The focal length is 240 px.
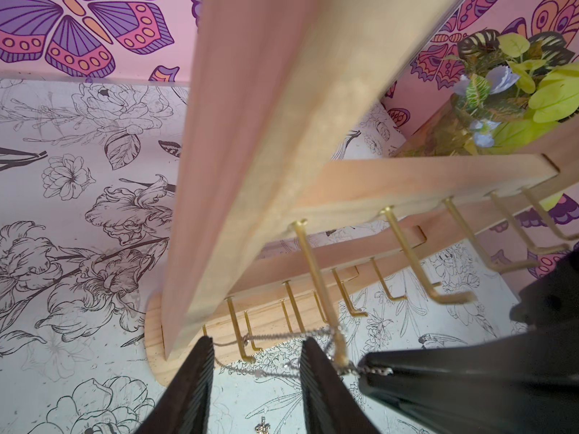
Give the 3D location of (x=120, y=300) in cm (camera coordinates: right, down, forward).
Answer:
(-18.7, 8.6, 24.9)

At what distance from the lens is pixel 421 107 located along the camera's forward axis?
689mm

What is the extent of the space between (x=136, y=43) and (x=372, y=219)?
462 millimetres

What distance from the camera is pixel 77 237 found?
0.253m

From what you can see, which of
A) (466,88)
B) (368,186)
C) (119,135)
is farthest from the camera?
(466,88)

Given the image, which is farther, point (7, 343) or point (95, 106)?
point (95, 106)

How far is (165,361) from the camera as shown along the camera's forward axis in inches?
9.23

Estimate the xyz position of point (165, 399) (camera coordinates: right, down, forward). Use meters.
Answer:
(-0.035, 0.048, 0.065)

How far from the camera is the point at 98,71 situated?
1.156 feet

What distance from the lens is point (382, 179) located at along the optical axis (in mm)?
87

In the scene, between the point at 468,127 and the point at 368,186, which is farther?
the point at 468,127

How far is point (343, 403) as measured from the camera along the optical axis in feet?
0.214

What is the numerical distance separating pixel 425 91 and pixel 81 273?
803 mm

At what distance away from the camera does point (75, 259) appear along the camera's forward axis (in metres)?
0.244

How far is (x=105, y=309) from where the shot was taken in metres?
0.239

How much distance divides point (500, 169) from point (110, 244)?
0.347 meters

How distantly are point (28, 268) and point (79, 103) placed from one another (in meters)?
0.232
